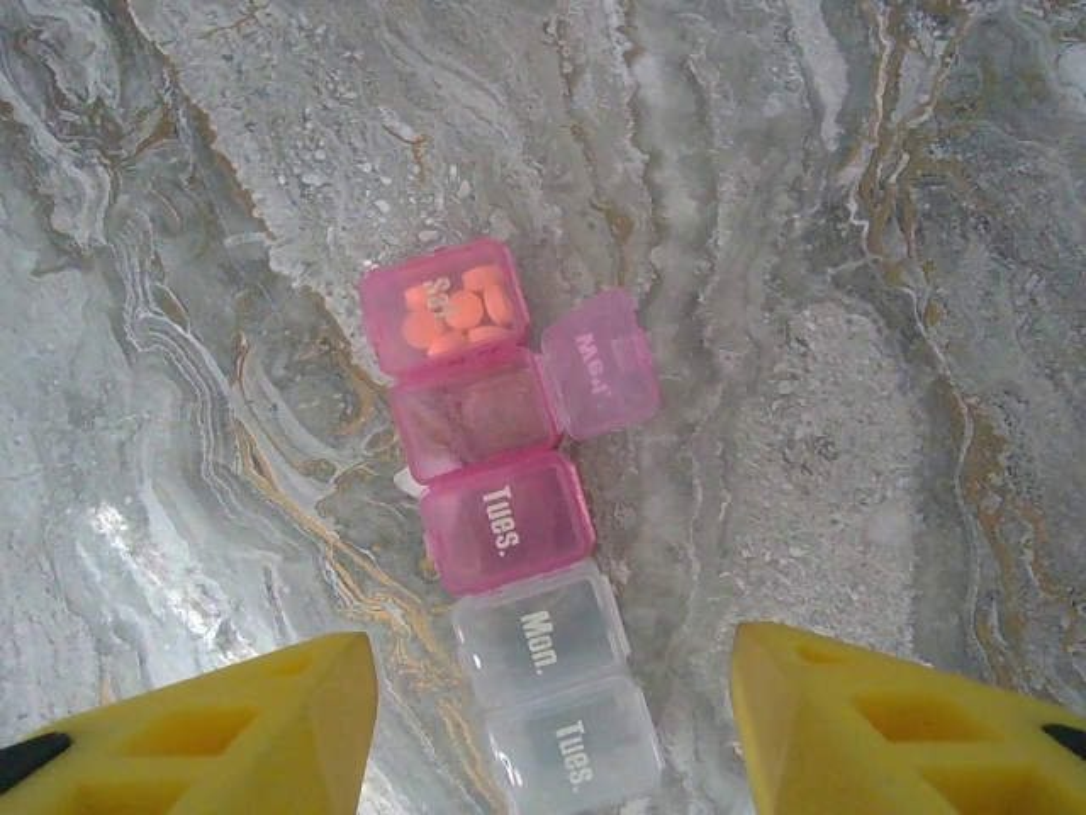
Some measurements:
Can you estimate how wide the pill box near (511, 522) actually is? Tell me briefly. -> Probably around 2.9 centimetres.
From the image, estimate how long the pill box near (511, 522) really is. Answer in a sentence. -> It's 4.1 centimetres long.
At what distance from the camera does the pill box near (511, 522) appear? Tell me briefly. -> About 16.4 centimetres from the camera.
